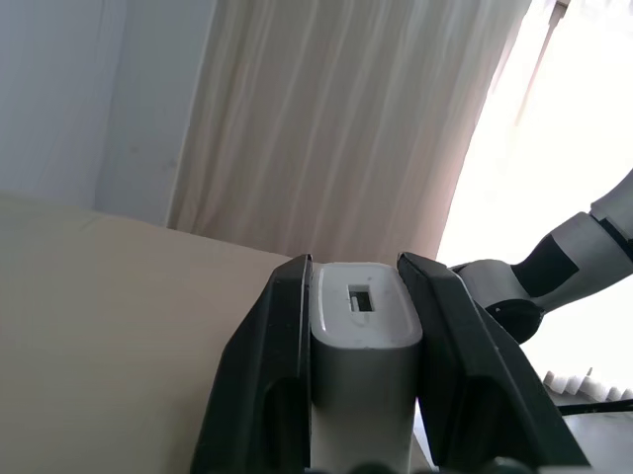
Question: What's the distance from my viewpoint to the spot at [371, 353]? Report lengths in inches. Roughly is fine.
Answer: 3

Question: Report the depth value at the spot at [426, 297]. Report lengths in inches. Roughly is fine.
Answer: 3

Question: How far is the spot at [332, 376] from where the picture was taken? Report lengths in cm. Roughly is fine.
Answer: 7

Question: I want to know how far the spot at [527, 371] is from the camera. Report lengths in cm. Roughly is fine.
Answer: 6

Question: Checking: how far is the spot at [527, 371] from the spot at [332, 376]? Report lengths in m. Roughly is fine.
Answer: 0.03

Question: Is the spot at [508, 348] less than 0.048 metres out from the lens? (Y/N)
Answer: N

